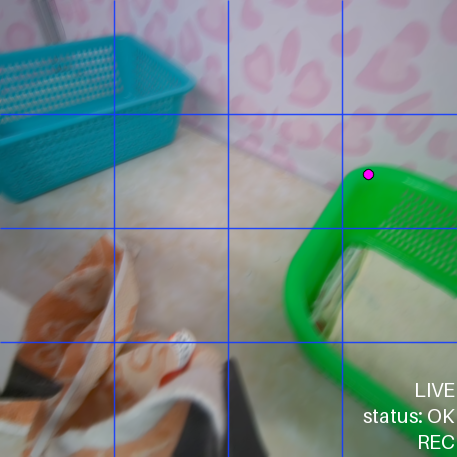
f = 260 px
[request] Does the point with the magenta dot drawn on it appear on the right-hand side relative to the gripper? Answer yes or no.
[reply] yes
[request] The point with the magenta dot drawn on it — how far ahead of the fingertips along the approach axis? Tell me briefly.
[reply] Approx. 0.246 m.
